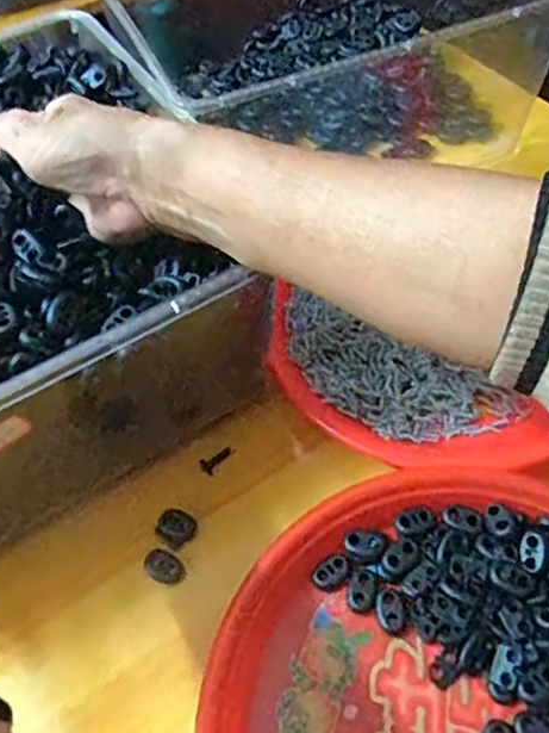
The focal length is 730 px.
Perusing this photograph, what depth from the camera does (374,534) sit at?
0.391m

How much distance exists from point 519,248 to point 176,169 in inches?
6.00

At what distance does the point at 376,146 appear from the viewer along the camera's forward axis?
599mm

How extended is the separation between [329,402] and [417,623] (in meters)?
0.127

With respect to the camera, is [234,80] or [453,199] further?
[234,80]

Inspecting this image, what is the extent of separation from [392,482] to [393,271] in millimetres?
153

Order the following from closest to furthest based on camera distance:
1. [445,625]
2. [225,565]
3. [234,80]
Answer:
[445,625] → [225,565] → [234,80]

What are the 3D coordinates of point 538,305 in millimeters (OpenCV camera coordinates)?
(87, -20, 238)

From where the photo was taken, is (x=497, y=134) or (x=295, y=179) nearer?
(x=295, y=179)

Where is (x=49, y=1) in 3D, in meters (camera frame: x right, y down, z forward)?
(-0.272, -0.440, 0.839)

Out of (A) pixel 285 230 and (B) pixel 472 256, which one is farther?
(A) pixel 285 230

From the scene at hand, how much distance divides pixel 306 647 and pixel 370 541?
0.060 meters

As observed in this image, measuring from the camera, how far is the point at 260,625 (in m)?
0.365

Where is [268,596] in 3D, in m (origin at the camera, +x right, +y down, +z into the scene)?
(-0.003, 0.111, 0.371)

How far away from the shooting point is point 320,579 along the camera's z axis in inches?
15.17

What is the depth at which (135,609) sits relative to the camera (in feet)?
1.301

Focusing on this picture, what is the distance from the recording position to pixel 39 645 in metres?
0.385

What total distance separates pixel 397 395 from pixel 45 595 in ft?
0.732

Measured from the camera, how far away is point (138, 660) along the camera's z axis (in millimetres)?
382

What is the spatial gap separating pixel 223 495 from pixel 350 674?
11.8 centimetres

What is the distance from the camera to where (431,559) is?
38.1cm

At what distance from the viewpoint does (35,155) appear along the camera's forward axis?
328mm

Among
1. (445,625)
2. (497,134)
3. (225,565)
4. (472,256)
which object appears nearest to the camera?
(472,256)
